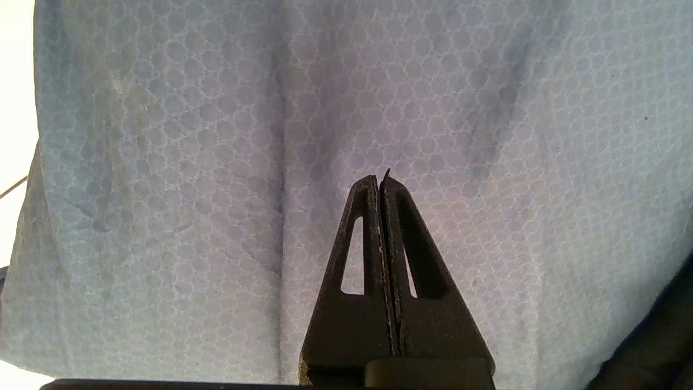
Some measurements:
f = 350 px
**Question:** which of point [629, 263] and point [252, 219] does the camera see from farther away
**Answer:** Point [629, 263]

**Question:** which of point [423, 125] and point [27, 309] does the camera see from farther away
**Answer:** Point [27, 309]

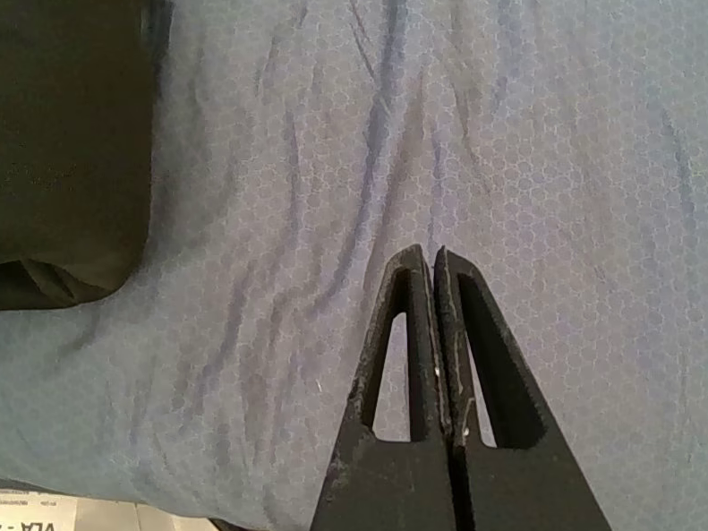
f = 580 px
**Question:** which of point [30, 183] and point [335, 314] does the camera see from farther away
**Answer:** Point [335, 314]

**Question:** which of point [362, 497] and point [621, 171] does the camera see from farther away
**Answer:** Point [621, 171]

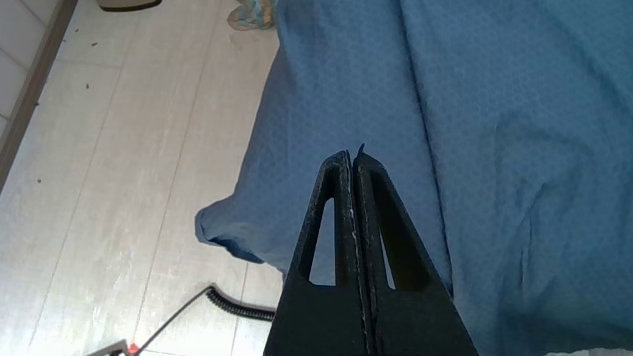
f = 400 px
**Question:** which of point [84, 183] and point [519, 104] does the camera see from farther away
**Answer:** Point [84, 183]

**Question:** which of point [506, 220] and point [207, 74] does the camera see from farther away
**Answer:** Point [207, 74]

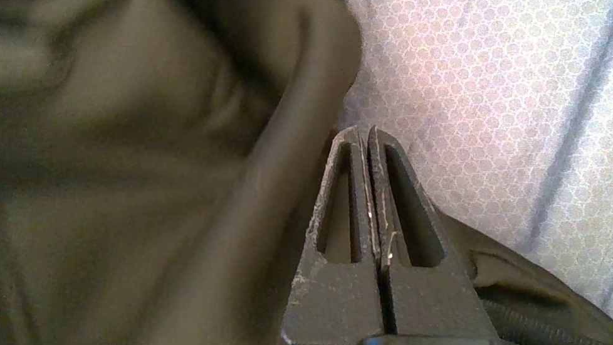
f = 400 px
**Question:** which of the sheet at [523, 52] and point [368, 85] does the camera see from farther away
**Answer:** Point [368, 85]

